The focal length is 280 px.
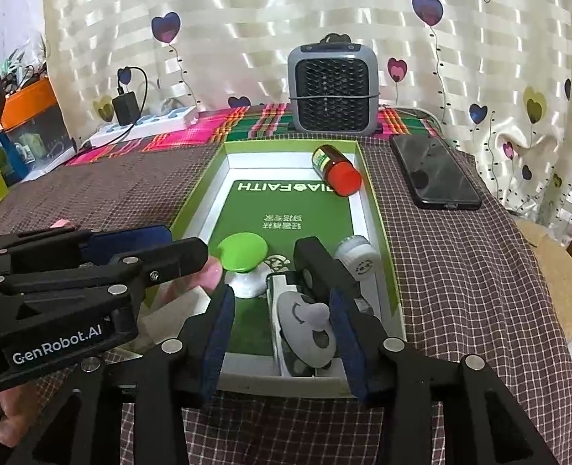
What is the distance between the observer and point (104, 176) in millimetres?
358

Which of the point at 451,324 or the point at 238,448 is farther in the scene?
the point at 451,324

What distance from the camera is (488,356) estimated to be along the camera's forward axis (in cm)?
12.3

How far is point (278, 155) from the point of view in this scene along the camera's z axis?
294 mm

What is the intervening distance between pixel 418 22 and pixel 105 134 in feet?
2.15

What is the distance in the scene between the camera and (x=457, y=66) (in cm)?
37.9

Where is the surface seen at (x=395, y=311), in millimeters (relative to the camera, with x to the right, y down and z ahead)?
(55, 40, 131)

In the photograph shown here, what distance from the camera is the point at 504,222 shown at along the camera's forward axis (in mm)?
200

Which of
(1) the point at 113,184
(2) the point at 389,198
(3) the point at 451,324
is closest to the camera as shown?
(3) the point at 451,324

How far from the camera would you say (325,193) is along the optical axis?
0.26m

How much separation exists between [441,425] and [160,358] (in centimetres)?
13.5

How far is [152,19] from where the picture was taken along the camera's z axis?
0.38m

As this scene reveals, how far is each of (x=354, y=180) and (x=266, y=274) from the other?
12.2 centimetres

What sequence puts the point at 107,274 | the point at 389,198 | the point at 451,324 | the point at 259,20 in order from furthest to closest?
the point at 259,20 → the point at 389,198 → the point at 451,324 → the point at 107,274

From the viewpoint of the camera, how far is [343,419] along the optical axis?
117 millimetres

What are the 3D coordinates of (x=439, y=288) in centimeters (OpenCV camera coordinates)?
(10.4, 3.8, 16.7)

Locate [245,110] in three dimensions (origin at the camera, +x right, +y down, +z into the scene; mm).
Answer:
(-78, -237, 506)

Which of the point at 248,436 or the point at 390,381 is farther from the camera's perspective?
the point at 248,436

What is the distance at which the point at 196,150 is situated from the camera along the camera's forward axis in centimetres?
37.7

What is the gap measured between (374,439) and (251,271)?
0.12 meters

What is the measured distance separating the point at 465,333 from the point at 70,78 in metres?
0.82

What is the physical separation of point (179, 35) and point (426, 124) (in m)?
0.48

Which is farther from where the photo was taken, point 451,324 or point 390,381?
point 451,324
